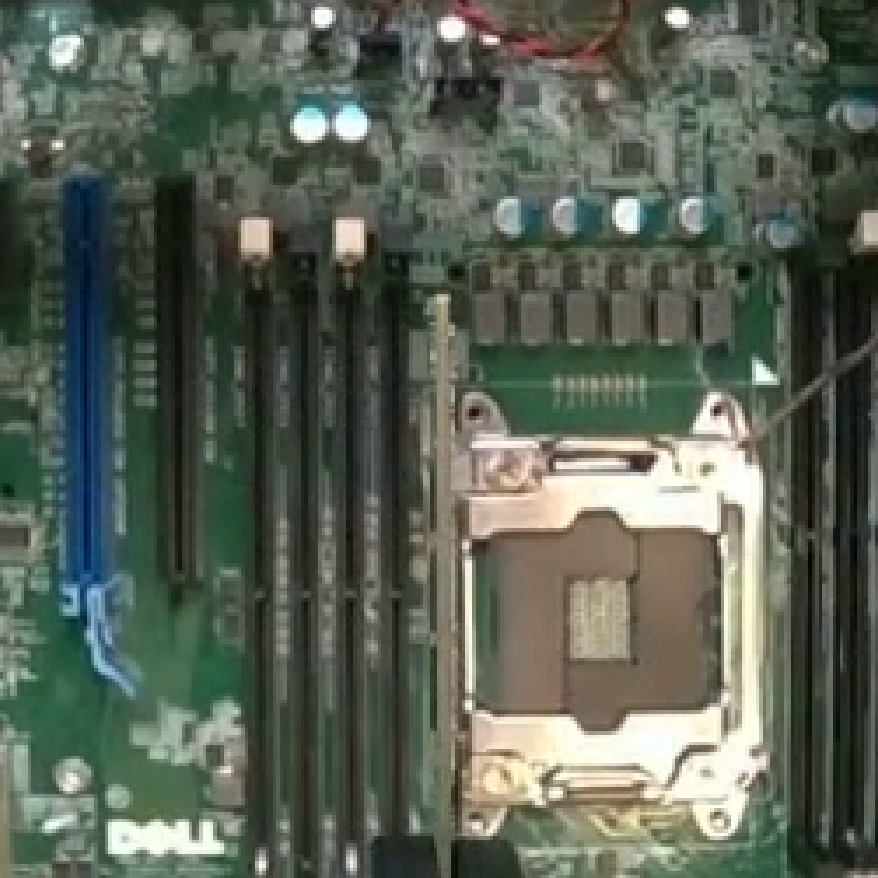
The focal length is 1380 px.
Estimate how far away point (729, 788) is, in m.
0.317
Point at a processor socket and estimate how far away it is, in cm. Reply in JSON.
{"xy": [613, 554], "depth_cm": 31.8}
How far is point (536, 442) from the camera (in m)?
0.315
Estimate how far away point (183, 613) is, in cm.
31.8
